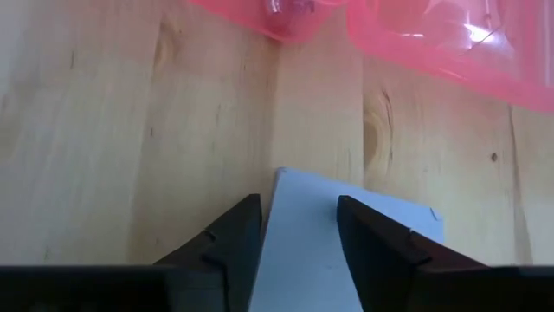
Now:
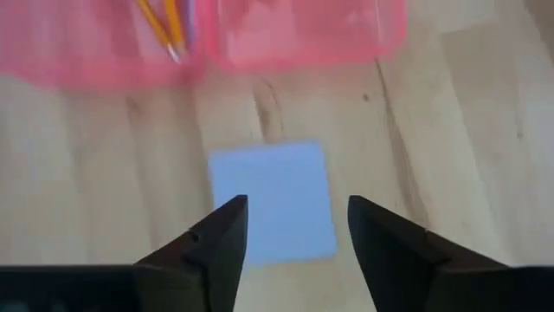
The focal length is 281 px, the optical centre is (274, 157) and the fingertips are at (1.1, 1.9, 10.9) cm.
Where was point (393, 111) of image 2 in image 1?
[521, 186]
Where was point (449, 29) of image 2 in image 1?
out of view
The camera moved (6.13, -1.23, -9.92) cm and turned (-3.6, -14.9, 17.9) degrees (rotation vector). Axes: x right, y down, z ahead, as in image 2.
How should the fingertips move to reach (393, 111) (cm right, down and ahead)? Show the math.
Match in image 1: (521, 186)
Lens distortion: small
Without the rotation = (521, 186) rotated by (3.6, 14.9, -17.9) degrees = (687, 57)
Parallax in x = 687 - 393 = 294 px
Pixels from centre = 687 - 274 = 413 px
Depth = (focal length × move right - pixels from centre × move ahead) / parallax = (281 × 6.13 - 413 × (-9.92)) / 294 = (1722.53 - (-4096.96)) / 294 = 5819.49 / 294 = 19.8 cm
Right of the camera = (x - centre x) × depth / focal length = (393 - 274) × 19.8 / 281 = 8.4 cm
Down from the camera = (y - centre y) × depth / focal length = (111 - 157) × 19.8 / 281 = -3.2 cm
From the fingertips = (right, down, depth) - fingertips = (8.4, -3.2, 19.8) - (1.1, 1.9, 10.9) = (7.3, -5.1, 8.9) cm
If I closed now, would that point be between the fingertips? no
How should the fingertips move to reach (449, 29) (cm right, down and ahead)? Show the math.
Match in image 1: out of view, so can't triangulate
Estimated depth ≈ 20.0 cm
Right of the camera ≈ 12.7 cm
Down from the camera ≈ -9.2 cm
From the fingertips = (right, down, depth) - fingertips = (12.7, -9.2, 20.0) - (1.1, 1.9, 10.9) = (11.6, -11.1, 9.1) cm
If I closed now, would that point be between the fingertips? no
